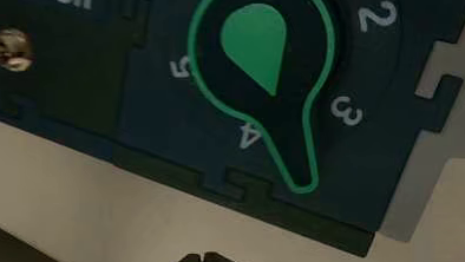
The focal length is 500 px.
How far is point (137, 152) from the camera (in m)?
0.191
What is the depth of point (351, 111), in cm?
15.4
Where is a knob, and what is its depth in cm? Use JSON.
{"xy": [261, 66], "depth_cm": 14.0}
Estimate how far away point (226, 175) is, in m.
0.178
